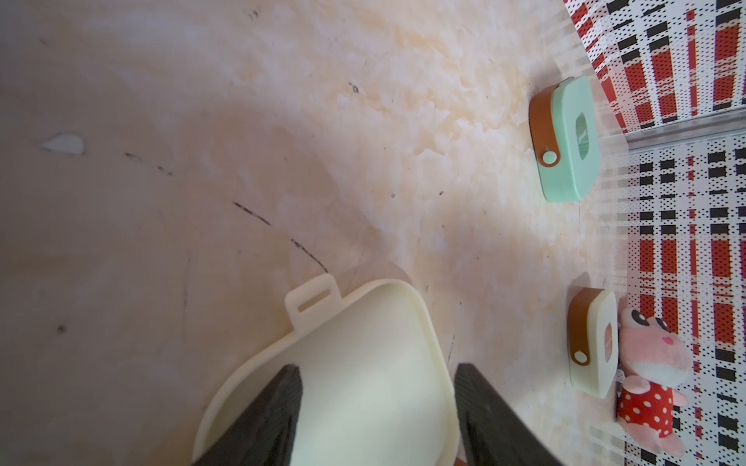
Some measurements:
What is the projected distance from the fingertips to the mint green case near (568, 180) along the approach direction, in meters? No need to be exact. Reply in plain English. Ignoring sideways offset, the mint green case near (568, 180) is ahead of the fingertips along the gripper's pointing direction by 0.18 m.
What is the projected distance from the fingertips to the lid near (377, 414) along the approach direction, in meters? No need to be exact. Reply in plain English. Ignoring sideways offset, the lid near (377, 414) is ahead of the fingertips along the gripper's pointing direction by 0.01 m.
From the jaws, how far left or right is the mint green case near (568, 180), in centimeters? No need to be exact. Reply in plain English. The left/right displacement of the mint green case near (568, 180) relative to the tool tip is 18 cm right.
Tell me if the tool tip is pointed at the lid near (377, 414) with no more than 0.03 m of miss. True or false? false
